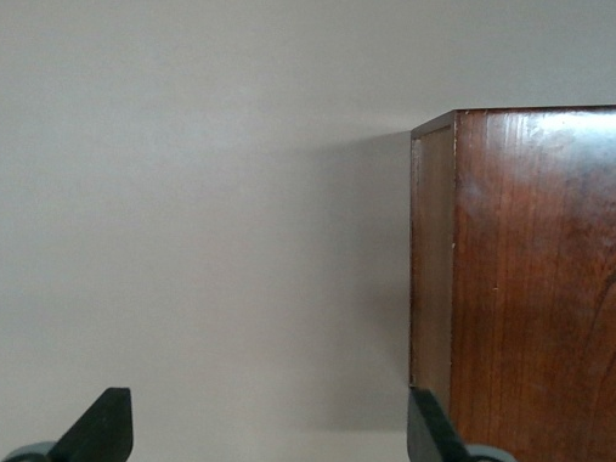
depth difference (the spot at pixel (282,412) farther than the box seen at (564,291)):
0.250 metres
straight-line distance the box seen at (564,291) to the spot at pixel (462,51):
0.327 metres
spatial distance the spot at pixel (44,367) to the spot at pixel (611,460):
0.694 metres
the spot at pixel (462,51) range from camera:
0.583 metres
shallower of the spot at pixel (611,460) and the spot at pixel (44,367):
the spot at pixel (611,460)
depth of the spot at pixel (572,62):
0.579 metres
